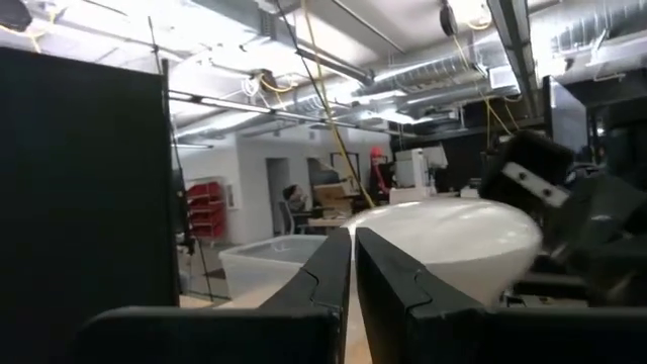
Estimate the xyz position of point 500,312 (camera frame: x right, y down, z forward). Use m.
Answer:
(0.019, 0.014, 0.036)

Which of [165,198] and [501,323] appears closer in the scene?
[501,323]

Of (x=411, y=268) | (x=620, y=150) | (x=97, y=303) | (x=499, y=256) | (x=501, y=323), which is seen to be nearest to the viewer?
(x=501, y=323)

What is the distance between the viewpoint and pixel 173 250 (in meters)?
1.13

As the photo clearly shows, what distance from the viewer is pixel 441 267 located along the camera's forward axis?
4.92 inches

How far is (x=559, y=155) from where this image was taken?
0.25 metres

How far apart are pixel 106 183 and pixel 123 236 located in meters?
0.17

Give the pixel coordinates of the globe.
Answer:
[456, 243]

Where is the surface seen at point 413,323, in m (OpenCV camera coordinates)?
(0.016, 0.025, 0.058)

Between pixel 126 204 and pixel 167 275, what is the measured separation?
274mm

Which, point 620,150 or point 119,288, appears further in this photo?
point 119,288

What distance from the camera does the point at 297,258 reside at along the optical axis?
1211 millimetres

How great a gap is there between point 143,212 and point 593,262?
3.784 feet

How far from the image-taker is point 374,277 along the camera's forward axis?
0.08m

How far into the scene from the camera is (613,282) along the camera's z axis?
0.582ft

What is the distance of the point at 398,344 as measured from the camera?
6.6 cm

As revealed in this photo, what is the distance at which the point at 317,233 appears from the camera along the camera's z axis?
3.30 m
